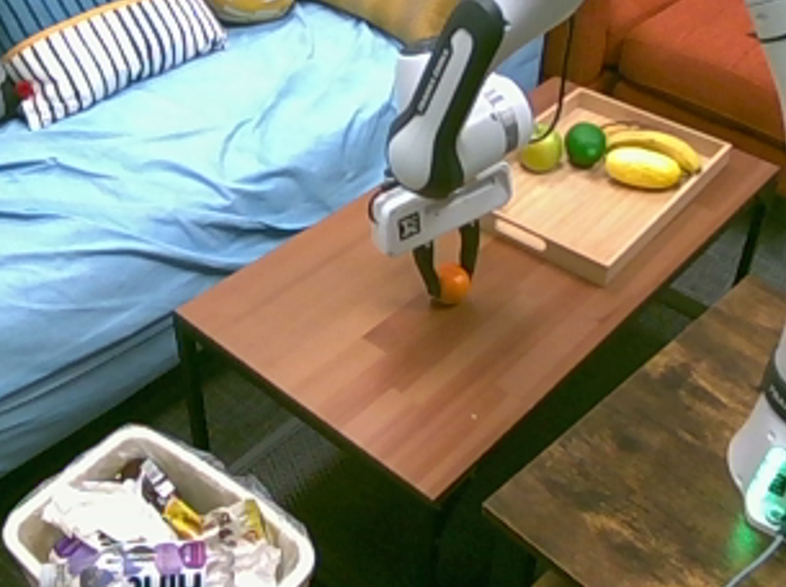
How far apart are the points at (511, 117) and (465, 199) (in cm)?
19.2
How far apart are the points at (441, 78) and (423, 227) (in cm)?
28.8
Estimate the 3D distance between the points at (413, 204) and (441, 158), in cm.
18.8
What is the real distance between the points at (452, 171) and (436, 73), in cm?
10.8
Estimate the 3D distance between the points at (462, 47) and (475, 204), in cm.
34.2
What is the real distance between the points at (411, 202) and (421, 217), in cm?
3.0
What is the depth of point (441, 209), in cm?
127.1
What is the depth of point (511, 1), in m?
0.963
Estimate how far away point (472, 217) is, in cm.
130.4
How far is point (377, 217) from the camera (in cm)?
123.9
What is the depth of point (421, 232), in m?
1.267
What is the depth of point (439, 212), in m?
1.270
